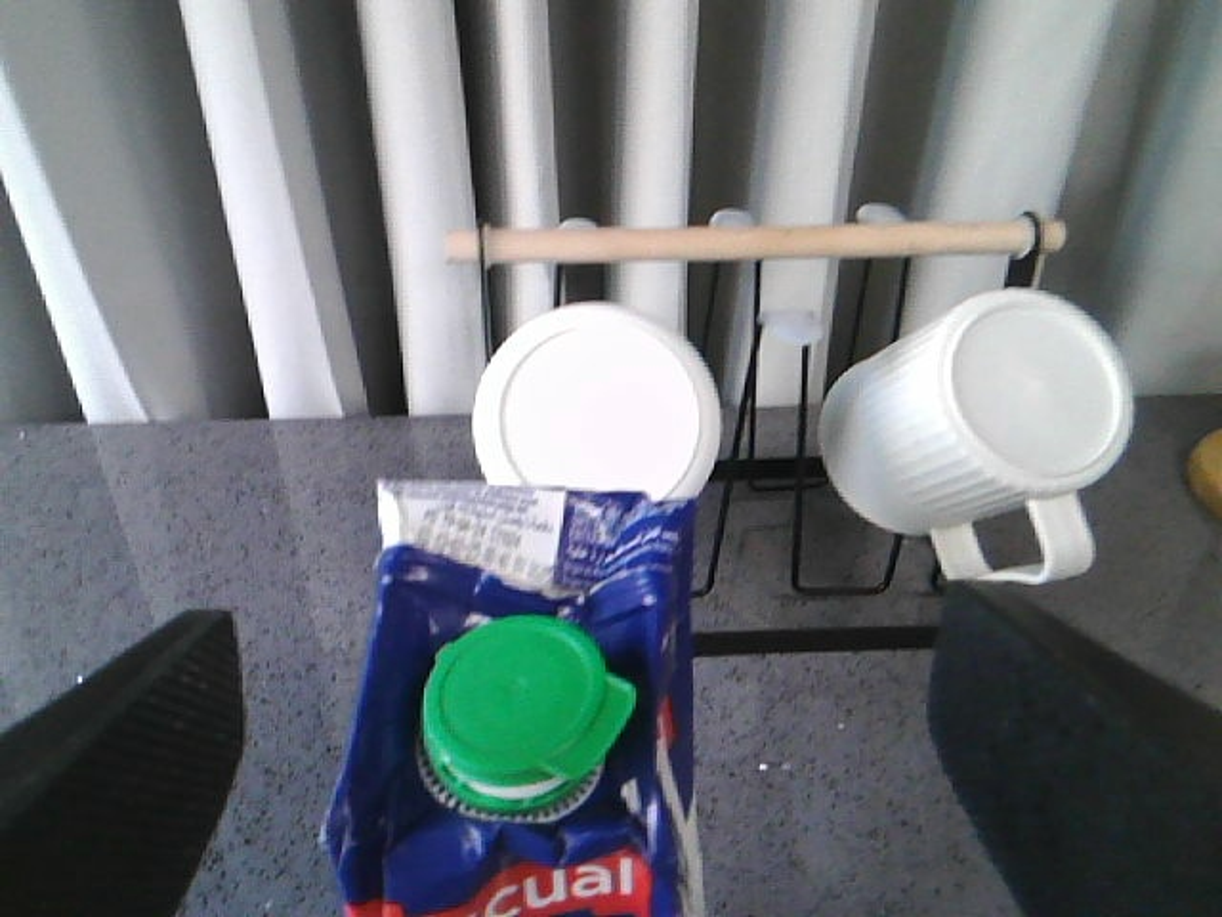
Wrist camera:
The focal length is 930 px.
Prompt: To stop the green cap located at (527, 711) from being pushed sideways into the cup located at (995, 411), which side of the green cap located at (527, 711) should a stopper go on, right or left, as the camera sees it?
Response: right

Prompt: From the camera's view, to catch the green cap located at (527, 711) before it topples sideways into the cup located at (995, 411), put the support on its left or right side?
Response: right

